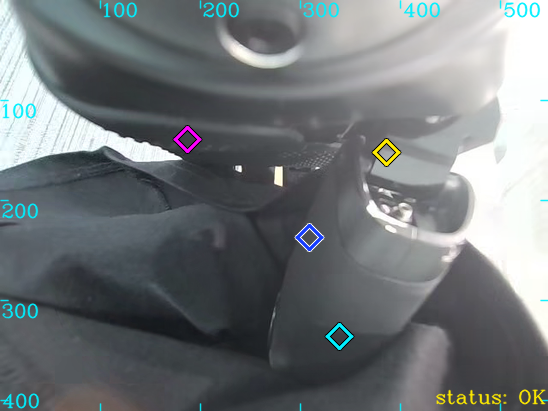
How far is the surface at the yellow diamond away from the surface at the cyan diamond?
5.4 cm.
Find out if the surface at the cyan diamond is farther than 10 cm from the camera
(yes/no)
No.
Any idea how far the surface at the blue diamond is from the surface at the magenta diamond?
4.4 cm.
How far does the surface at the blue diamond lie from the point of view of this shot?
7.6 cm.
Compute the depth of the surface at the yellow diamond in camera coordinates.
6.5 cm.
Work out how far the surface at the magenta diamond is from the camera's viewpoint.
7.1 cm.
